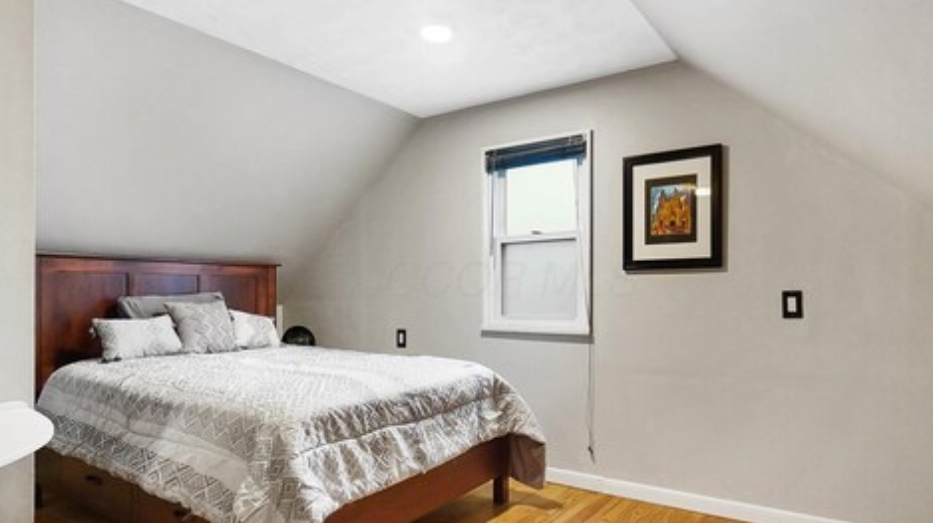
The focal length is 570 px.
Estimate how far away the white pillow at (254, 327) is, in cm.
363.7
